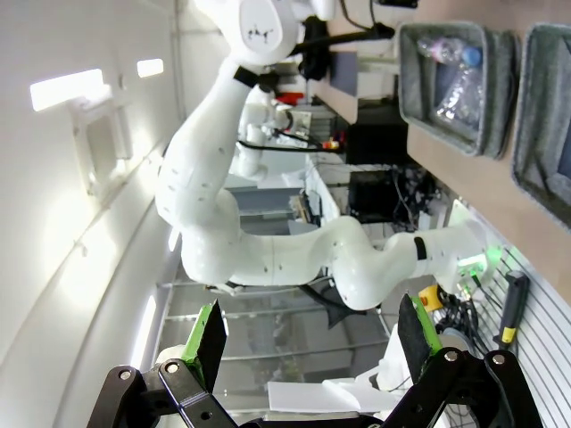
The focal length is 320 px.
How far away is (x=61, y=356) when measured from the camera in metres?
1.565

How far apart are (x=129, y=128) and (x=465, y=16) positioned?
322.6 centimetres

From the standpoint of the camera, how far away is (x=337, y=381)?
1.058 metres

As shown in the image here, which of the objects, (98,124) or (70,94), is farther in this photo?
(98,124)

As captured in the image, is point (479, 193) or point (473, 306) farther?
point (473, 306)

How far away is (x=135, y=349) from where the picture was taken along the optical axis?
268.6 cm

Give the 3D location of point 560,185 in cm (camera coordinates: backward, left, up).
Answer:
(-32.8, -36.8, 4.6)

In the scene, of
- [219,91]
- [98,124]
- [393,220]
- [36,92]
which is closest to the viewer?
[219,91]

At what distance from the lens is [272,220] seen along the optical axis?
5.156 meters

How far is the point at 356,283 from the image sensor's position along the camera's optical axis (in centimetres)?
66.3

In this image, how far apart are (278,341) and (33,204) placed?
2646 millimetres

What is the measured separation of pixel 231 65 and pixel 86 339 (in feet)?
7.530

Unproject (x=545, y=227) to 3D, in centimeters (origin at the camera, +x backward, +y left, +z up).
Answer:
(-37.4, -37.9, -1.2)

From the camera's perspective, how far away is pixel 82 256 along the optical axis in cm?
202.8

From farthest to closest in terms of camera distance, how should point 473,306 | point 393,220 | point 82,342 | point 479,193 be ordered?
point 393,220, point 82,342, point 473,306, point 479,193

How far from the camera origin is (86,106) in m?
2.140

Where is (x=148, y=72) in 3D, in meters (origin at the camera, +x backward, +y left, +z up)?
(-3.537, 1.767, 1.851)

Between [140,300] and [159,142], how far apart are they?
6.850ft

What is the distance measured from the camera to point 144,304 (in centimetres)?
309.0

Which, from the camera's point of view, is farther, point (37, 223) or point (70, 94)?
point (70, 94)

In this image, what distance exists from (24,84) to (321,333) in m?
3.442

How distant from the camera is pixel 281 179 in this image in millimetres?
2757

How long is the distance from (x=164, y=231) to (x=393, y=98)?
10.387 ft
